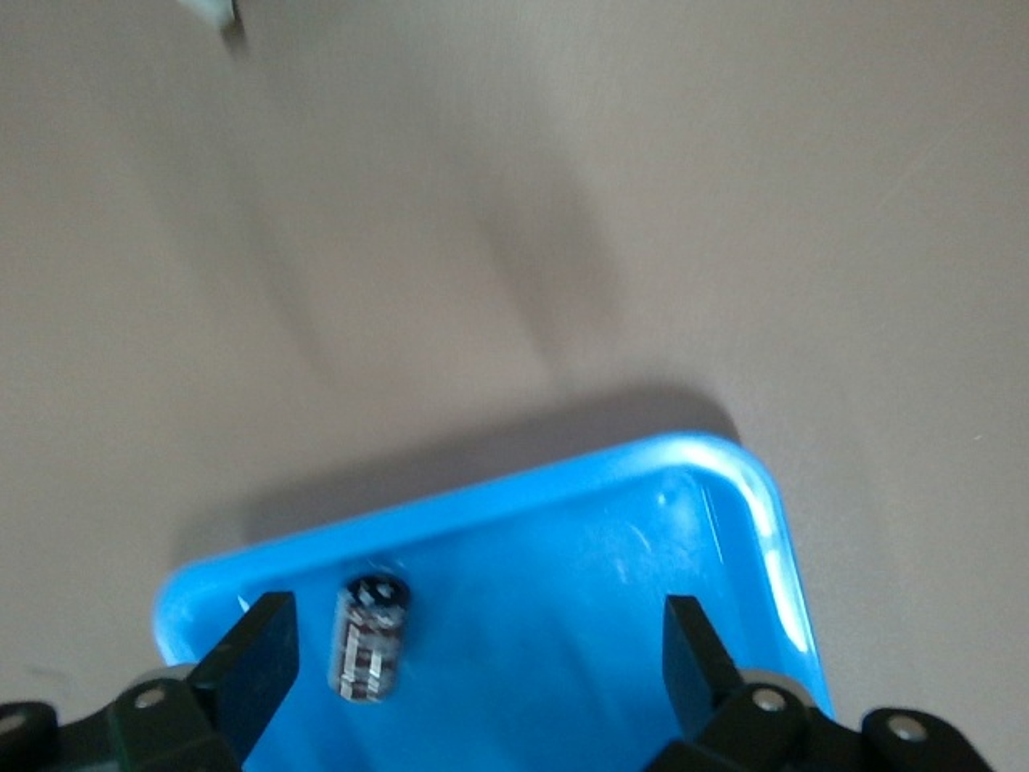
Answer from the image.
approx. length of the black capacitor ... 52 millimeters.
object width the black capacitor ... 27 millimeters.
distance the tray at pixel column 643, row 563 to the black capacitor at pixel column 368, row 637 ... 118 millimeters.
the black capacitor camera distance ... 253 millimeters.
